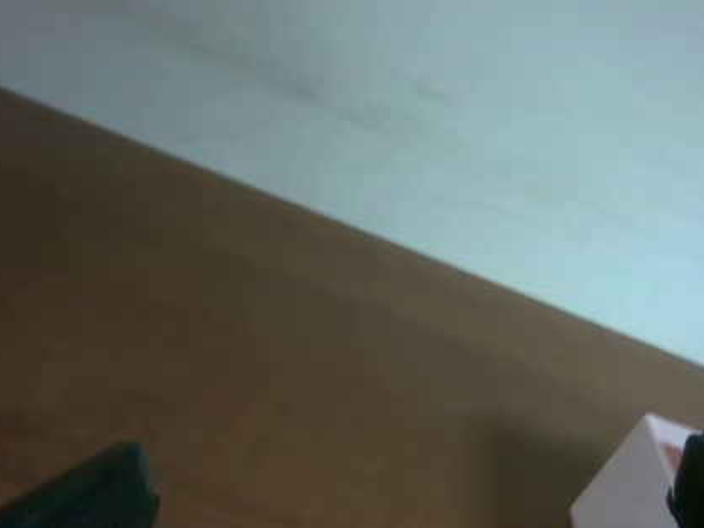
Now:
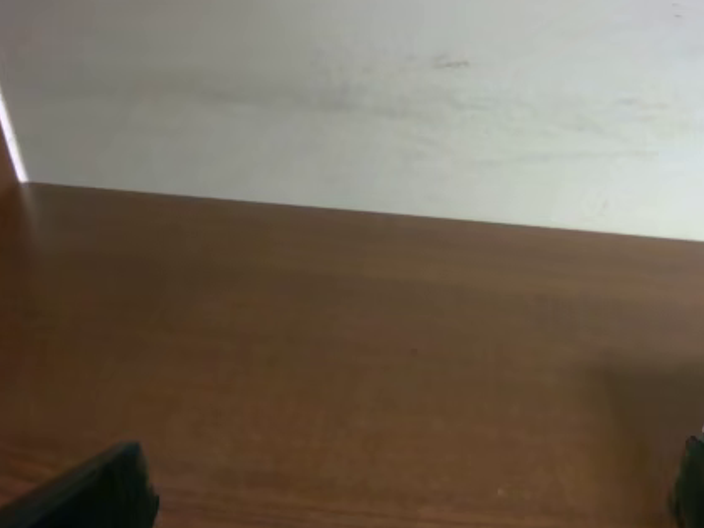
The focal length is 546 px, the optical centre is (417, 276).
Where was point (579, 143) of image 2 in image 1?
[526, 206]
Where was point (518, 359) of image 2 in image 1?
[419, 399]
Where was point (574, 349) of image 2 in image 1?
[473, 402]
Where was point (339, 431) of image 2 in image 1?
[224, 430]
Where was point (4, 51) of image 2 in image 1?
out of view
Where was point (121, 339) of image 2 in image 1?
[6, 270]
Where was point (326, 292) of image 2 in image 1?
[245, 280]
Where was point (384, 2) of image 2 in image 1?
[386, 14]
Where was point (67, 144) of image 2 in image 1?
[1, 37]
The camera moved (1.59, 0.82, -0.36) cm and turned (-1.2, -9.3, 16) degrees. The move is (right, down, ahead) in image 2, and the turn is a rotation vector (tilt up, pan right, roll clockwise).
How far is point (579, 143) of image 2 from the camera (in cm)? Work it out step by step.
Same point in image 1: (526, 206)
Lens distortion: small
With the camera's turn undone = (526, 206) rotated by (1.2, 9.3, -16) degrees = (595, 150)
Shift in x = 595 - 579 = 16 px
Pixels from centre = 595 - 417 = 178 px
Depth = (focal length * move right - pixels from centre * move ahead) / shift = (546 * 1.59 - 178 * (-0.36)) / 16 = (868.14 - (-64.08)) / 16 = 932.22 / 16 = 58.3 cm
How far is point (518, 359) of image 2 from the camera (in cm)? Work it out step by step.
Same point in image 1: (419, 399)
Lens distortion: small
With the camera's turn undone = (419, 399) rotated by (1.2, 9.3, -16) degrees = (540, 372)
Shift in x = 540 - 518 = 22 px
Pixels from centre = 540 - 417 = 123 px
Depth = (focal length * move right - pixels from centre * move ahead) / shift = (546 * 1.59 - 123 * (-0.36)) / 22 = (868.14 - (-44.28)) / 22 = 912.42 / 22 = 41.5 cm
